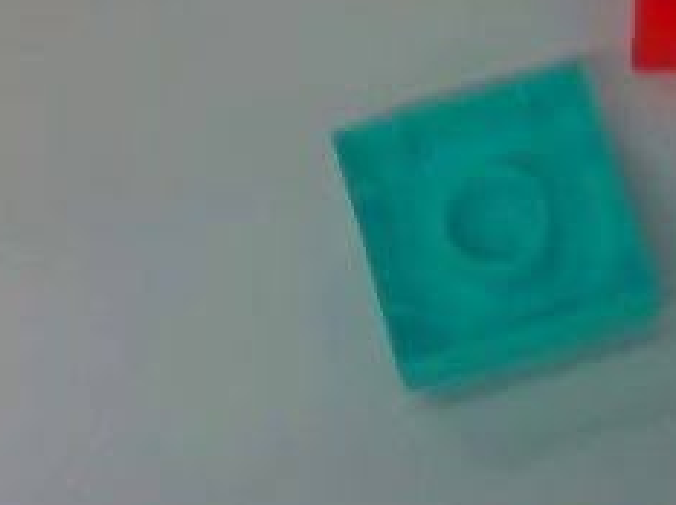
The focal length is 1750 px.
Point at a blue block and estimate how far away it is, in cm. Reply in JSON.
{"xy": [497, 219], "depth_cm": 21.2}
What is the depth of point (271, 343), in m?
0.217
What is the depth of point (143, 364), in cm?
21.7
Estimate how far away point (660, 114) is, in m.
0.226
